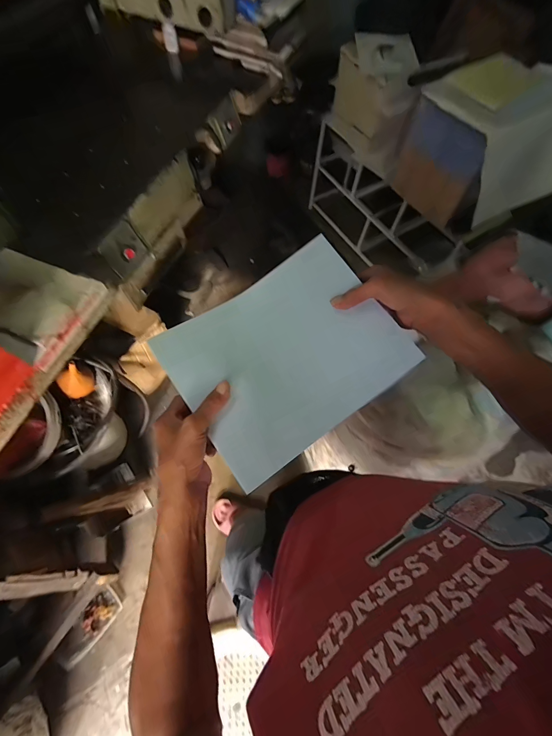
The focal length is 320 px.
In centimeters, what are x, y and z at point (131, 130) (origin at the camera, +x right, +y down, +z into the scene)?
(-64.8, -106.0, 143.3)

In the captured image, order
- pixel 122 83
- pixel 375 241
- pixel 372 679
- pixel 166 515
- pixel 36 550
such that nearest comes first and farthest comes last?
pixel 372 679
pixel 166 515
pixel 36 550
pixel 122 83
pixel 375 241

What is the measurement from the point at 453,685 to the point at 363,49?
1.87 metres

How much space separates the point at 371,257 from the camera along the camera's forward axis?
195.5cm

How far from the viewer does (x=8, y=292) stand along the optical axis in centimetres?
71.4

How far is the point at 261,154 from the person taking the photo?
234.4 centimetres

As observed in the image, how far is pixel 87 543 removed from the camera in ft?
4.14

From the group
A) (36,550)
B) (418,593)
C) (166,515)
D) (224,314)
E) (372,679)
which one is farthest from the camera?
(36,550)

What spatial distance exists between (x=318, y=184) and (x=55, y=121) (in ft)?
4.52

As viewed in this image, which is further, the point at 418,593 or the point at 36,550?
the point at 36,550

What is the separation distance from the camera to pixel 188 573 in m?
0.33

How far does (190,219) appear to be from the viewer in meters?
1.83

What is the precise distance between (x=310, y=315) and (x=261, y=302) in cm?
6.7

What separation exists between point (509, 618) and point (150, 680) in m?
0.30

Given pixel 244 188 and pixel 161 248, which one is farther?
pixel 244 188

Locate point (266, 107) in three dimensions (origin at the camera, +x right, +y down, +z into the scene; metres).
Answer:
(-0.066, -1.787, 2.198)

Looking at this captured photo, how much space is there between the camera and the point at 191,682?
29.5cm

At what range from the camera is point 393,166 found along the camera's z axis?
56.46 inches

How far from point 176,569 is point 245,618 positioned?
0.955 ft

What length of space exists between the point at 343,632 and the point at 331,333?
29.8 centimetres

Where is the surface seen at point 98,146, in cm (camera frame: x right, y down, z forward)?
(-80.7, -100.6, 145.8)

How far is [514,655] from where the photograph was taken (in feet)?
0.51

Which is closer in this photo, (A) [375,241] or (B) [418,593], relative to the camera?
(B) [418,593]
